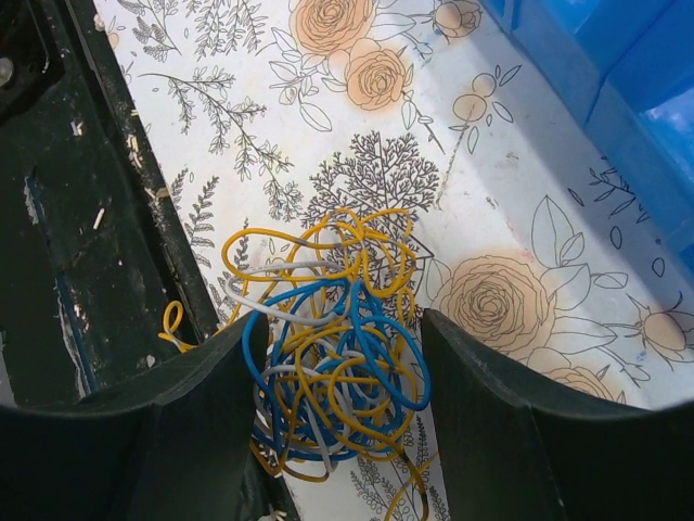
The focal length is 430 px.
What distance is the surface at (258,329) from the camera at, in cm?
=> 13.3 cm
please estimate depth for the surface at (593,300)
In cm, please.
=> 14.3 cm
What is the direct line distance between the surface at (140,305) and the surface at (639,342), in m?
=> 0.219 m
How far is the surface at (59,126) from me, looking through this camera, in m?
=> 0.258 m
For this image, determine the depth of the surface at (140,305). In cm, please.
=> 22.0 cm
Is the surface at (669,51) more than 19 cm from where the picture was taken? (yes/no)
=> No
